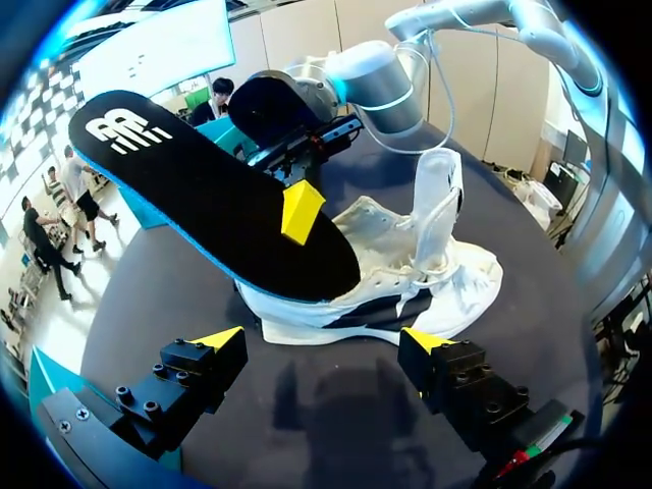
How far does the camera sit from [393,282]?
0.15 meters

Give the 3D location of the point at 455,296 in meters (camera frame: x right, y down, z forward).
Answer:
(0.120, 0.043, 0.166)

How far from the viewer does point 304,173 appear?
14.9 cm

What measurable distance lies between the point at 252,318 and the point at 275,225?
0.517ft

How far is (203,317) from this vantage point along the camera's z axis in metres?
0.24

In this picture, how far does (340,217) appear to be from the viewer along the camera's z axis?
0.18 metres

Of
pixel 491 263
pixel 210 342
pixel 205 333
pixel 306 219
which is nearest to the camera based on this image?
pixel 210 342

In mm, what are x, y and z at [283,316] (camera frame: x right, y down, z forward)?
(-34, 56, 173)

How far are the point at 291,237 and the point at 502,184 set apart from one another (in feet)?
1.82

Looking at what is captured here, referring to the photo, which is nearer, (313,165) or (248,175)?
(248,175)

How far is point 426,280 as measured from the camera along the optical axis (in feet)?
0.50

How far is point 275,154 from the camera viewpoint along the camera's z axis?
0.612 feet

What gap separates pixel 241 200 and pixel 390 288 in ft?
0.38

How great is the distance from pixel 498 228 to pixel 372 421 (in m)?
0.36

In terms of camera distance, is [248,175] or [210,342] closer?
[210,342]

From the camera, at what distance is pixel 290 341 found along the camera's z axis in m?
0.21

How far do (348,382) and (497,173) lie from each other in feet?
9.51

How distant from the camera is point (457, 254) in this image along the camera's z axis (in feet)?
0.51

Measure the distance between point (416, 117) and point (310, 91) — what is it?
0.583 feet

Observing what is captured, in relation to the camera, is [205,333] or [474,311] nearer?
[474,311]

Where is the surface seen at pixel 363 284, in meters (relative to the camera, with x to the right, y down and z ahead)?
(0.027, 0.024, 0.147)

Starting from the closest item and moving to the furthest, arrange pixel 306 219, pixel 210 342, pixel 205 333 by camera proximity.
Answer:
pixel 210 342 < pixel 306 219 < pixel 205 333

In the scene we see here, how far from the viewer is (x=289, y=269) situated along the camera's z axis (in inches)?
5.10
